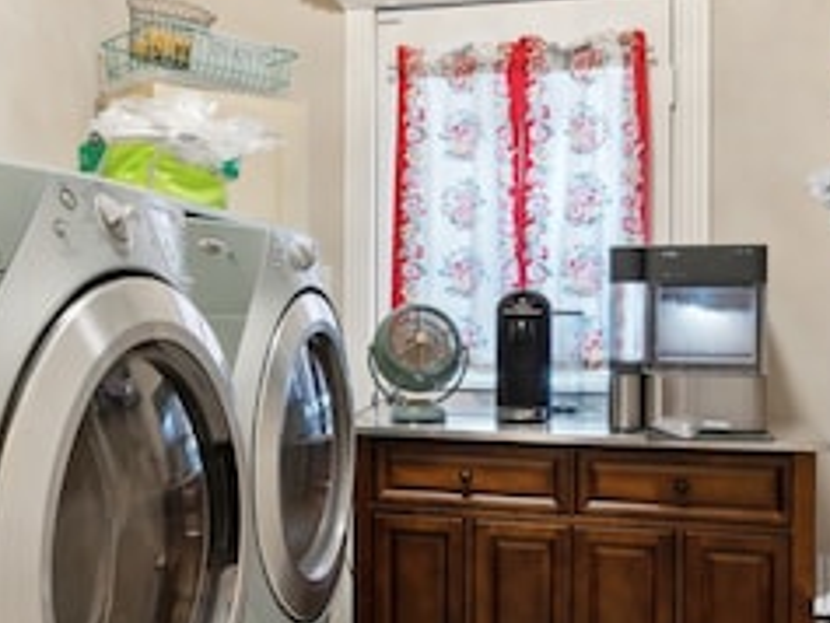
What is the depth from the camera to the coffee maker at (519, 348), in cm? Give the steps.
Edges: (523, 288), (523, 424)
True span across the view ~ 32.5 cm
Apparent span = 424 - 288 = 136 px
Focal length ~ 1080 px
Depth = focal length * true span / apparent span = 1080 * 32.5 / 136 = 258.1 cm
